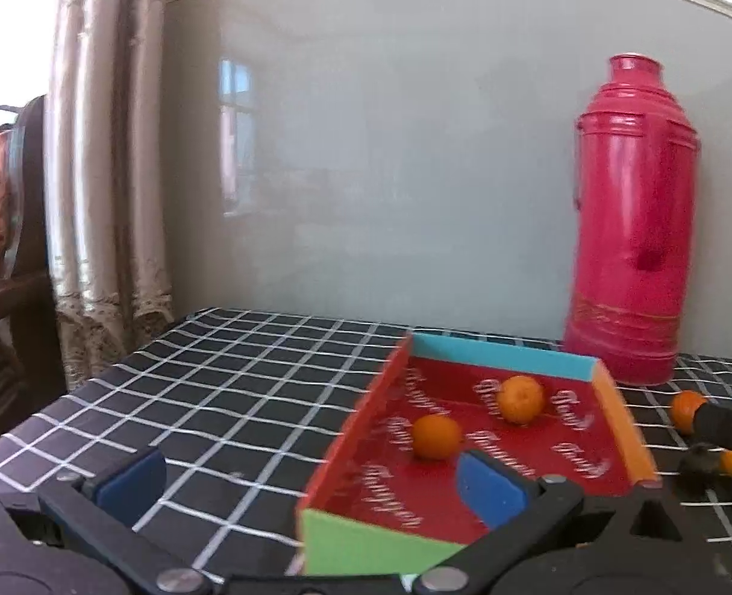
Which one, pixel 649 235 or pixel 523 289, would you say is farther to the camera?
pixel 523 289

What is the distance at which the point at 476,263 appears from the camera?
0.588 metres

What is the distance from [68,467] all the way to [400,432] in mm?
246

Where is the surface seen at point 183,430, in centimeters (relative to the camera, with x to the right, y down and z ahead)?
(-13.9, 10.0, 31.3)

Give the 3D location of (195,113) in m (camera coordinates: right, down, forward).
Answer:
(-0.257, -0.296, 0.628)

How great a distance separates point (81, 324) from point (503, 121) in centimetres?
64.0

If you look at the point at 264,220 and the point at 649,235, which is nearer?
the point at 649,235

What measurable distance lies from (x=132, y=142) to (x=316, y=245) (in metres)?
0.307

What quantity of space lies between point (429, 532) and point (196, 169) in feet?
2.010

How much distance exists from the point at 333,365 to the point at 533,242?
315 mm

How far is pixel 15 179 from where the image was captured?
560 millimetres

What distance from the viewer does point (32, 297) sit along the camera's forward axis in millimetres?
565

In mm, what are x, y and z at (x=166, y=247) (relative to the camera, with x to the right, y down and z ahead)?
(-322, -87, 682)

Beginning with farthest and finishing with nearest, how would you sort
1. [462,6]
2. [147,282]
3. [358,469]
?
[147,282], [462,6], [358,469]

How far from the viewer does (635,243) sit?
1.299ft

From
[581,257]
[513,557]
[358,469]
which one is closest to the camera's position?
[513,557]

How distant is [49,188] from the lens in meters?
0.516

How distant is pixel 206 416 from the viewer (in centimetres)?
33.7

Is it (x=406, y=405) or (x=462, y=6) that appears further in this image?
(x=462, y=6)

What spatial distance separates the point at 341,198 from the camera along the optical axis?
611 mm

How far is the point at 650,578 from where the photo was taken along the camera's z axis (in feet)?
0.166

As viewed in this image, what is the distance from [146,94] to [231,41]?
0.515 feet

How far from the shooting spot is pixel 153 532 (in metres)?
0.203
